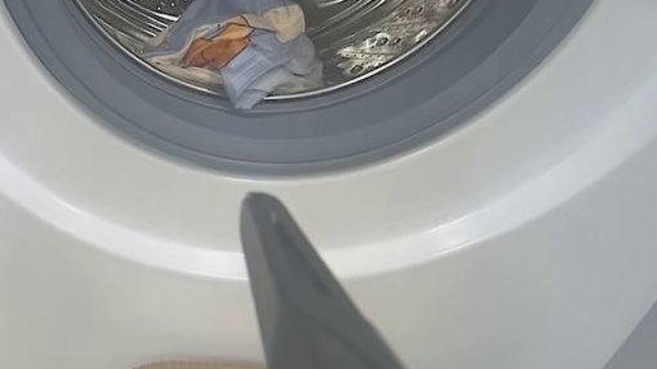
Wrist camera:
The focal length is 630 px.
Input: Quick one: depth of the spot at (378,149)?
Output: About 403 mm.
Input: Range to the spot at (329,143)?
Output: About 397 mm.
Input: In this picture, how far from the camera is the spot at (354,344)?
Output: About 78 mm.
